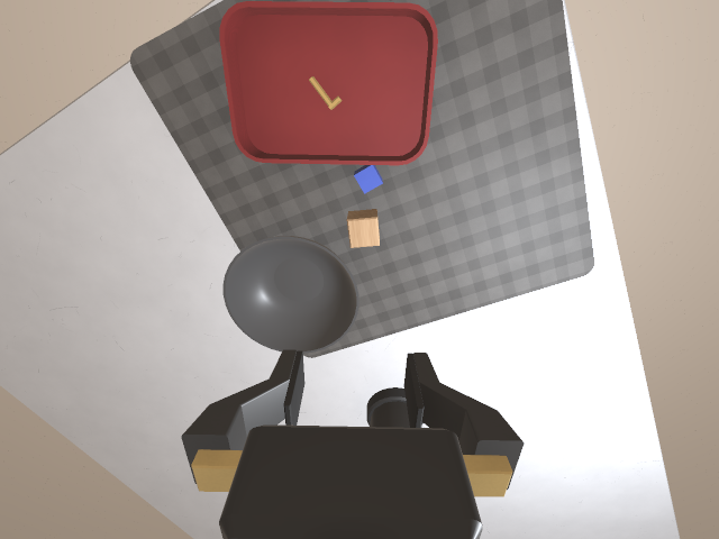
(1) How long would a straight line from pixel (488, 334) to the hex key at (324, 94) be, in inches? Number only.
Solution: 14.6
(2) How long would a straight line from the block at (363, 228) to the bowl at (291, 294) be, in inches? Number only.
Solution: 5.7
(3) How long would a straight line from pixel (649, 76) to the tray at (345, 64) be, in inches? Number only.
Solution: 50.5
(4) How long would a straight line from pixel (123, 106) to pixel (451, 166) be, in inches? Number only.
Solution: 14.2
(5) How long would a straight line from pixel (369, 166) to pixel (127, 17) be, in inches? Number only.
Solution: 48.3
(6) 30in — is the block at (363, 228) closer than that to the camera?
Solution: Yep.
